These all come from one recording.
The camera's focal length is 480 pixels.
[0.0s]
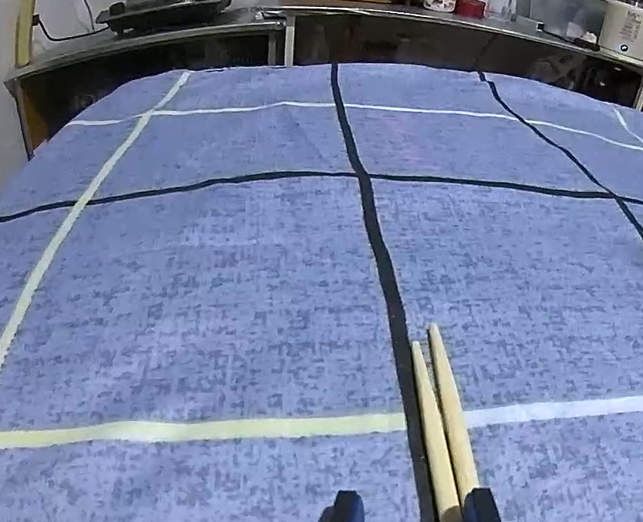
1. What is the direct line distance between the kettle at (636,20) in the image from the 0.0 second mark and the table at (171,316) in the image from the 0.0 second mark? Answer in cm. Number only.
139.2
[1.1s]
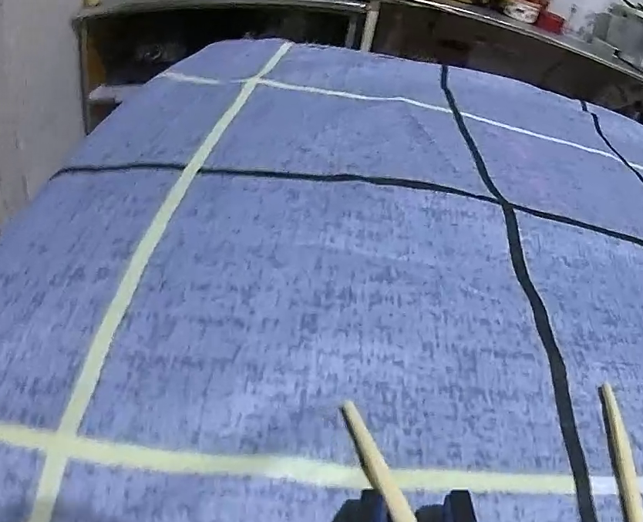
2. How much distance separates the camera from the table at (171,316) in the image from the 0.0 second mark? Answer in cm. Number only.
17.5
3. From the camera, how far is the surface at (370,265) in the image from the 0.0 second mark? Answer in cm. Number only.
20.1
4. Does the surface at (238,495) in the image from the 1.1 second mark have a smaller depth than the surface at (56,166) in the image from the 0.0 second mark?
Yes
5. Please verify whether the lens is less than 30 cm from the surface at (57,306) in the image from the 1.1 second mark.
Yes
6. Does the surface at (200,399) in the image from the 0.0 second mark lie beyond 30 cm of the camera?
No
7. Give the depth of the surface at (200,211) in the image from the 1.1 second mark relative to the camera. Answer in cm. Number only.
20.7
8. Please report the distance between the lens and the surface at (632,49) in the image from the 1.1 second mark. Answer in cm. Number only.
114.3
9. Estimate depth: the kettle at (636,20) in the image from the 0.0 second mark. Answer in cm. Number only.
98.1
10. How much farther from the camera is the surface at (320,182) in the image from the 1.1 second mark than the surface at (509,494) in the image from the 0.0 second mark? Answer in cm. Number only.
12.2
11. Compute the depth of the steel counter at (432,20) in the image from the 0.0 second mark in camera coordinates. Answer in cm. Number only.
104.0
